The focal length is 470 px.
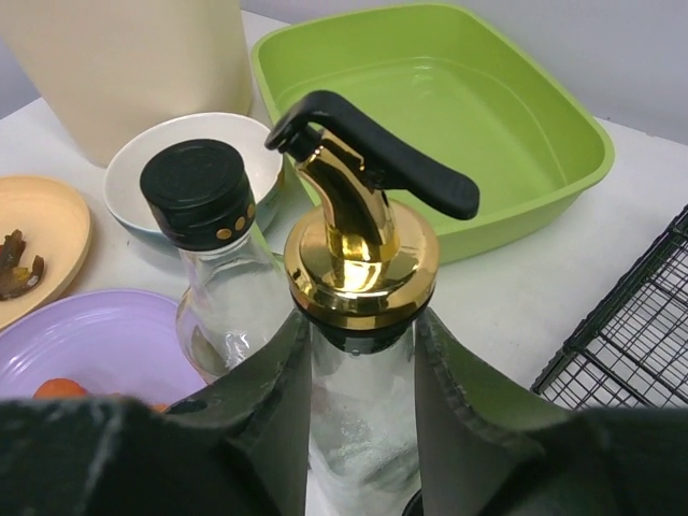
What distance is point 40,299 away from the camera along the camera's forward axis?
1.280 feet

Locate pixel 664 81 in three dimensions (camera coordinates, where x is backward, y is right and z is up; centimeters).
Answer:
(-49.9, 36.2, 19.9)

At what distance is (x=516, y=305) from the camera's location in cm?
39.2

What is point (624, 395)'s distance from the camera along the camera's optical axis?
33.4 centimetres

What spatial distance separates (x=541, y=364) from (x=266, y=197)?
25.8 cm

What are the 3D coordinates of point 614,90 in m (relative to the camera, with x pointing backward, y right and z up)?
(-0.535, 0.324, 0.200)

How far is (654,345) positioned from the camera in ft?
1.156

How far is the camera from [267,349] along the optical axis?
107 mm

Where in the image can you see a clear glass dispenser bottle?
[361,430]

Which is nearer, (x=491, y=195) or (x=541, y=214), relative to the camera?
(x=541, y=214)

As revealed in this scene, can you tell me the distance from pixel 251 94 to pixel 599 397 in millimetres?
478

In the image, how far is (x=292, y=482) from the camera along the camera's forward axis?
0.094 meters

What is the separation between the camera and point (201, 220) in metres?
0.138

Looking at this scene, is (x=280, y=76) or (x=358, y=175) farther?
(x=280, y=76)

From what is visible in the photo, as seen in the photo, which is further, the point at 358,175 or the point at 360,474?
the point at 360,474

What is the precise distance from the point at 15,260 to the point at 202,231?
0.392 metres

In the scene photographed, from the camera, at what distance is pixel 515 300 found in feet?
1.297

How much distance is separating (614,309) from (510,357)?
8.6 cm
